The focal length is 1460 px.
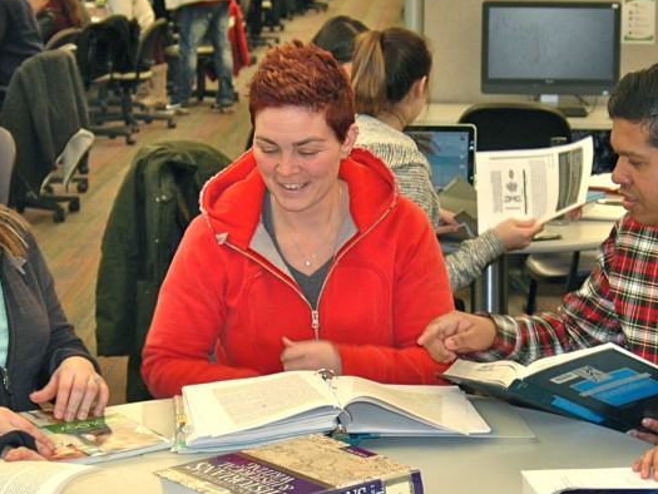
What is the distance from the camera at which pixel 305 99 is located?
2.29 metres

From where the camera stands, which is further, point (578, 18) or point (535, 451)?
point (578, 18)

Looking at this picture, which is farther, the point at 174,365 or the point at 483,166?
the point at 483,166

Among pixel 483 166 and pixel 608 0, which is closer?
pixel 483 166

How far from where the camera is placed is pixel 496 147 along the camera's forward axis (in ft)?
15.8

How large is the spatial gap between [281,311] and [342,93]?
0.36m

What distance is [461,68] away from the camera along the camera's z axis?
5780 mm

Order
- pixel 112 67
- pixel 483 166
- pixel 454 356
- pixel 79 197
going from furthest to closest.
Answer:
pixel 112 67
pixel 79 197
pixel 483 166
pixel 454 356

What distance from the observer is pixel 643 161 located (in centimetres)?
216

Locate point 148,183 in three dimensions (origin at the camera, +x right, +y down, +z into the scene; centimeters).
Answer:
(-39, -14, 318)

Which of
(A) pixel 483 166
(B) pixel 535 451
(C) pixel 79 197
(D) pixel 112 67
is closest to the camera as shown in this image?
(B) pixel 535 451

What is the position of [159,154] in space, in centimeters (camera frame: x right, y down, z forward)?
(-37, -20, 321)

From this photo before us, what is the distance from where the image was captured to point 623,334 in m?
2.29

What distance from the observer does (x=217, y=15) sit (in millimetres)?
11092

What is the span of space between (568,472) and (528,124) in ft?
10.3

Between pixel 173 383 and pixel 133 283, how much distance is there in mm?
918

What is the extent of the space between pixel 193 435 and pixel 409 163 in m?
1.53

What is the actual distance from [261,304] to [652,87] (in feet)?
2.31

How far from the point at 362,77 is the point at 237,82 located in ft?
32.6

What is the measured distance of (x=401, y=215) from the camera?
7.98 ft

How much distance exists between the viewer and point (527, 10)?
5638mm

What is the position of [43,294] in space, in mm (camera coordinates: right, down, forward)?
(-467, 77, 2398)

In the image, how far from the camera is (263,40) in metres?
16.5
